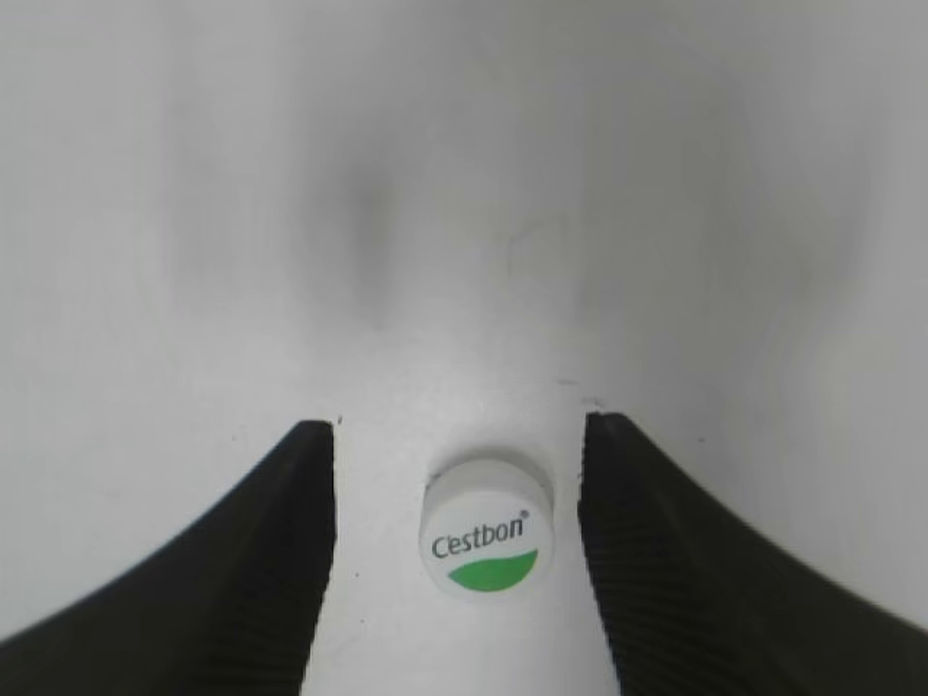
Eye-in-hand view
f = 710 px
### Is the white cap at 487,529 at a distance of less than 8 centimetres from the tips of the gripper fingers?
yes

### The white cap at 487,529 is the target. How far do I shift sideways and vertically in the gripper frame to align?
0.6 centimetres to the right, then 3.1 centimetres down

